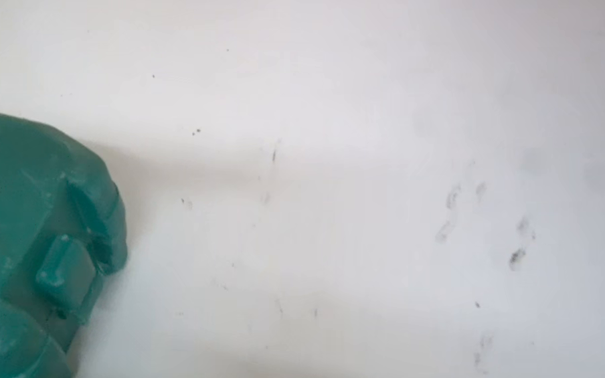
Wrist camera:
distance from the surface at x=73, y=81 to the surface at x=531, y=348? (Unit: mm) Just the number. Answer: 225
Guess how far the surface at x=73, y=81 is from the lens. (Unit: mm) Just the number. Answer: 223
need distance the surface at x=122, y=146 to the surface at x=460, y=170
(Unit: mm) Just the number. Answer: 144
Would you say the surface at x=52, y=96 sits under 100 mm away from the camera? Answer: no
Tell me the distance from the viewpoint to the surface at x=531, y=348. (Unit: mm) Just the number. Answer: 168
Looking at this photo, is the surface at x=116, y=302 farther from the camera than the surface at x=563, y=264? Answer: no
